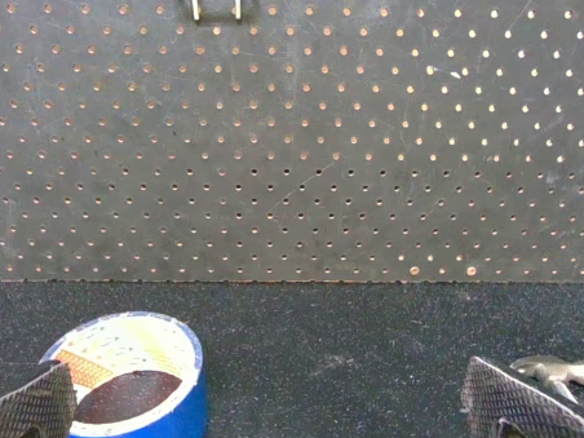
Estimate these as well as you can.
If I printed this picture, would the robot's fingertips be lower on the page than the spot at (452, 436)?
No.
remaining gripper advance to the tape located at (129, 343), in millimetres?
138 millimetres along the approach axis.
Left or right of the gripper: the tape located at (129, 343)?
Looks like left.
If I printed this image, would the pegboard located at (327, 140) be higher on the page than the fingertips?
Yes.
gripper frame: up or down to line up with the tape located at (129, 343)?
The gripper should go down.
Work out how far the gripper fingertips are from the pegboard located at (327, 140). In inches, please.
I'd put it at 10.0 inches.
